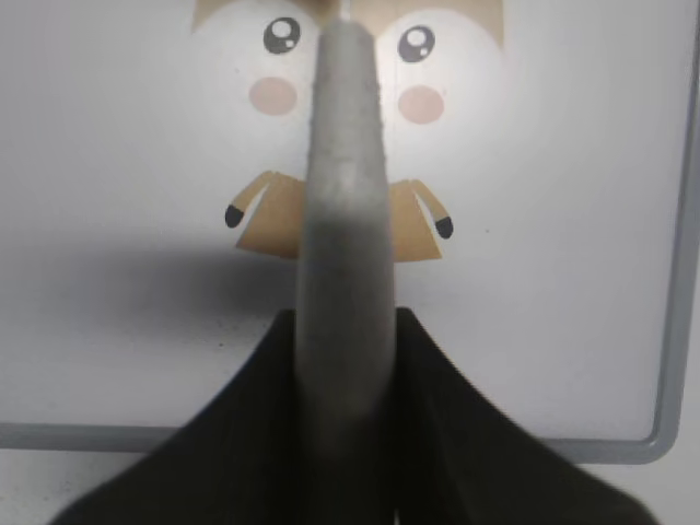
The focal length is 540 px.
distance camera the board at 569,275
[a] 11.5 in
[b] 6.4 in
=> [b]
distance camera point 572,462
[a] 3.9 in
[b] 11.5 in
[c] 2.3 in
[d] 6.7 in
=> [d]
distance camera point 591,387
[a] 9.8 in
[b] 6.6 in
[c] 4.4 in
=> [b]
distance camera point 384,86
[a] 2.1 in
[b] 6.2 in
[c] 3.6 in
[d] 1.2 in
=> [b]
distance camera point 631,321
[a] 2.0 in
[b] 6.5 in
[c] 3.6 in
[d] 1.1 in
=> [b]
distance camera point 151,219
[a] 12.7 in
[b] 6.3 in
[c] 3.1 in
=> [b]
